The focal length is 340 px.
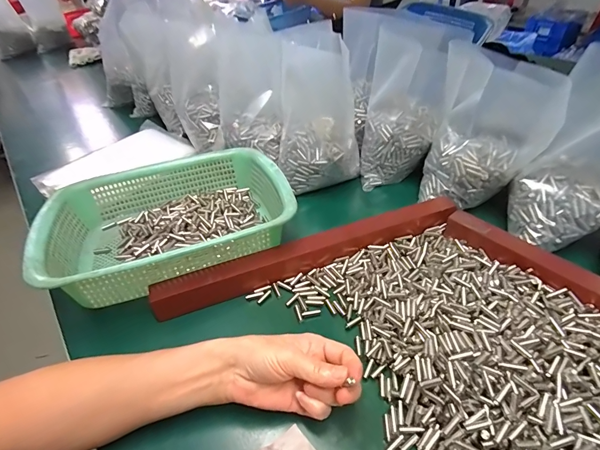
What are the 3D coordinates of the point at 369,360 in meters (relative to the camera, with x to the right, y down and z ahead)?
(0.068, 0.134, 0.331)

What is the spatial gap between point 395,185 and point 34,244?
0.496 metres

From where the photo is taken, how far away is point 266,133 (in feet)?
1.858

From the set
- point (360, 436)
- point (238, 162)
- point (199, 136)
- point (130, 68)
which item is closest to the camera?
point (360, 436)

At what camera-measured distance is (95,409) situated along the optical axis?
10.65 inches

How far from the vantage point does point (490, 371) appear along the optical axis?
280 millimetres

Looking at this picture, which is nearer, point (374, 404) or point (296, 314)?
point (374, 404)

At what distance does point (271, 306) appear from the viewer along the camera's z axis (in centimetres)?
39.3

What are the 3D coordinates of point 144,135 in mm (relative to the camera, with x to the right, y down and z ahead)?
(-326, -188, 704)

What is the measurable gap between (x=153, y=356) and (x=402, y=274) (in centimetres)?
27.9

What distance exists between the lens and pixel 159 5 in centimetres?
75.7

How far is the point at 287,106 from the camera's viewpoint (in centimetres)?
58.4

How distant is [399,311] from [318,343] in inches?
4.14

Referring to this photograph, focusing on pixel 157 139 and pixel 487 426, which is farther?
pixel 157 139

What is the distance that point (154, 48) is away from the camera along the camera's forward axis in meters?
0.668

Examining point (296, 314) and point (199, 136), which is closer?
point (296, 314)

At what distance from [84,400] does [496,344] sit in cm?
35.2

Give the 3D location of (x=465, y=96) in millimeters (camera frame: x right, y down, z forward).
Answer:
(215, -166, 436)

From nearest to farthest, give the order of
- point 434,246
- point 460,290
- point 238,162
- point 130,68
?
point 460,290 → point 434,246 → point 238,162 → point 130,68

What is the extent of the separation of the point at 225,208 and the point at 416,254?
275mm

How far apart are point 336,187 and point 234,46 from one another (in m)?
0.307

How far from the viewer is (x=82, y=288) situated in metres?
0.346

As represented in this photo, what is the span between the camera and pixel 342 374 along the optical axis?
0.860 feet
